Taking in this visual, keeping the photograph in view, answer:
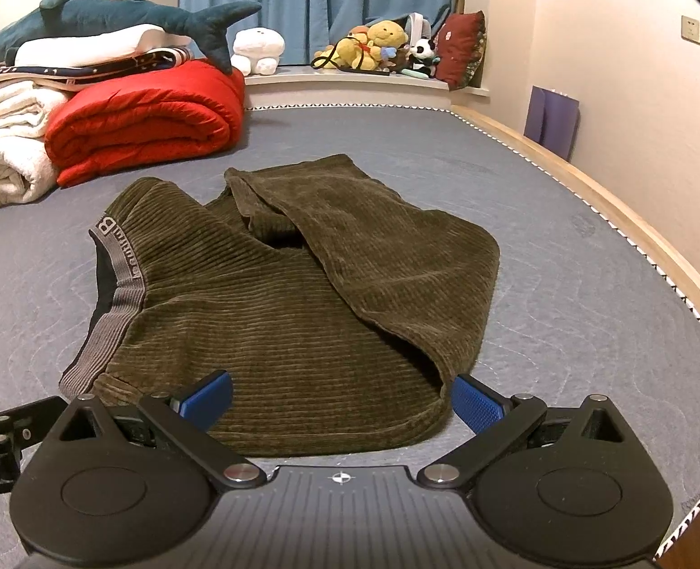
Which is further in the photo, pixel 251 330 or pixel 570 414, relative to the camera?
pixel 251 330

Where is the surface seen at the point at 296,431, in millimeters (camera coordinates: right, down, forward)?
(-43, 118, 250)

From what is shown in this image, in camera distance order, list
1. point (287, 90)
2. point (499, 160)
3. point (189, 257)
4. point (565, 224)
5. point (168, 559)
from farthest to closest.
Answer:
point (287, 90) > point (499, 160) > point (565, 224) > point (189, 257) > point (168, 559)

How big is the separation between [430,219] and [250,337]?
0.30 meters

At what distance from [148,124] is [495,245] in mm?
814

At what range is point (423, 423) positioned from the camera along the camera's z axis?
0.25 meters

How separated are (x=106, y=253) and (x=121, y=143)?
529 millimetres

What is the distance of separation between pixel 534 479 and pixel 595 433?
4.1 cm

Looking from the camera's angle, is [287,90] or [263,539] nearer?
[263,539]

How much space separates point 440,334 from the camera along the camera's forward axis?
302 millimetres

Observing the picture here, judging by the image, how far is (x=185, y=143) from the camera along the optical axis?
0.73m

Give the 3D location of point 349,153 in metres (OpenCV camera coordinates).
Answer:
(0.000, -0.321, 0.780)

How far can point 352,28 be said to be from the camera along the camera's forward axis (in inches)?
58.54

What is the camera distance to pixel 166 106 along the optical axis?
632 millimetres

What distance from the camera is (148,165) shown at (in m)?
0.76

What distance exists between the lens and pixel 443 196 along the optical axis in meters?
0.62

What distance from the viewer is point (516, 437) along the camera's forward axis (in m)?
0.07

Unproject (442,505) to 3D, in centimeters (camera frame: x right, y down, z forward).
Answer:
(1.6, 3.7, 4.7)

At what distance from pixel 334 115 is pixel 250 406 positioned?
1118 millimetres

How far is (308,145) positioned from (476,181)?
1.409 feet

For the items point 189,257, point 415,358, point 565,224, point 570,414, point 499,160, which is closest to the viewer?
point 570,414

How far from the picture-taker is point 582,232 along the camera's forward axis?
1.852 ft
